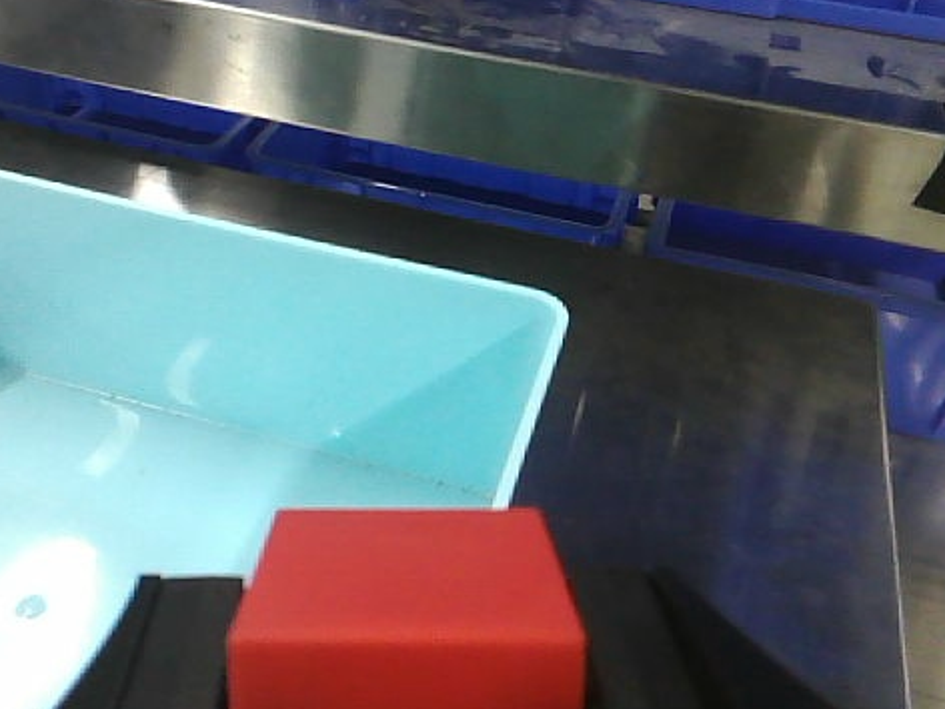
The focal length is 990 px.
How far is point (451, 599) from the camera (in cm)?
9.7
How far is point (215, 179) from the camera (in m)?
0.598
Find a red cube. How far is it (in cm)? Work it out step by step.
Position in the image: (407, 691)
Edge pixels: (229, 695), (585, 695)
Size in the image = 585 - 229 = 356 px
Real size ~ 3.3 cm
Distance = focal length * real size / size in the image = 990 * 3.3 / 356 = 9.2 cm
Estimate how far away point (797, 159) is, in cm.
49.5
